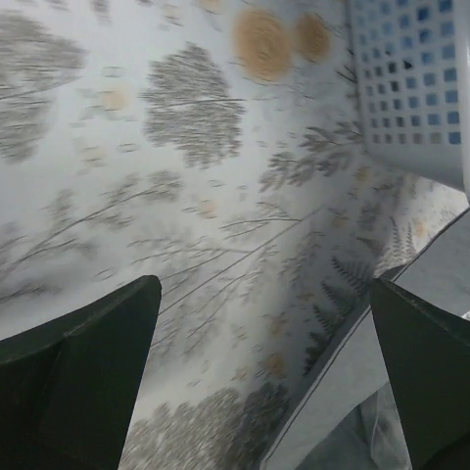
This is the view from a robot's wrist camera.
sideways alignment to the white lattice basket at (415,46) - 7.9 centimeters to the right
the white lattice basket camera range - 20.1 centimeters
